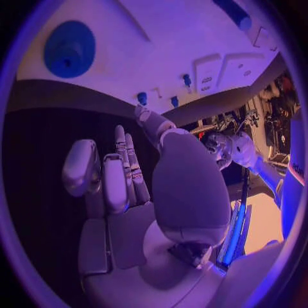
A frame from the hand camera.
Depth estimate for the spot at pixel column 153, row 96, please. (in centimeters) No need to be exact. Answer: It's roughly 20cm from the lens.
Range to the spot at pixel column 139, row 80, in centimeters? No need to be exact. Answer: About 13cm from the camera.
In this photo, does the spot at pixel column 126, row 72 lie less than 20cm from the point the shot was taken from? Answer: Yes.
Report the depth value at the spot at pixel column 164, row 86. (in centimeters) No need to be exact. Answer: Close to 17cm.
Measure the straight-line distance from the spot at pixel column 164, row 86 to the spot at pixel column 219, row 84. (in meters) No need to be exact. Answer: Approximately 0.16m.
